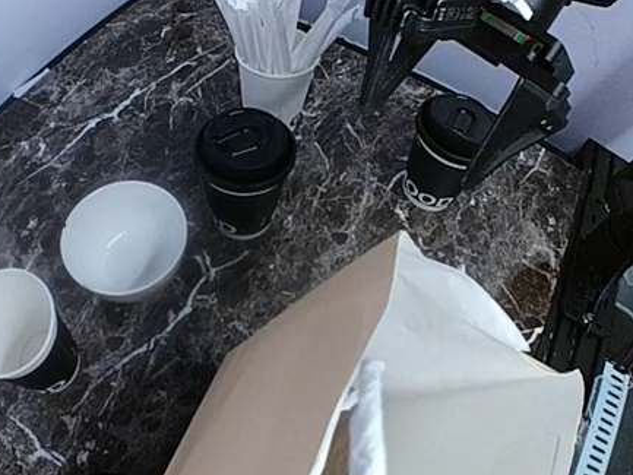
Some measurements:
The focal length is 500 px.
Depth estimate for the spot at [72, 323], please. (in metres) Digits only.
0.434
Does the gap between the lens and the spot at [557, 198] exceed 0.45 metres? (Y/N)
Y
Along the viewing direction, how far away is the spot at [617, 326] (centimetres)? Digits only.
51.3
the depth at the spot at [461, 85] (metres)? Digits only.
0.721
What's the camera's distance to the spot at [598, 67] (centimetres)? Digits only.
58.5
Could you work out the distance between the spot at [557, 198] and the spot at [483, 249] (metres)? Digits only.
0.154
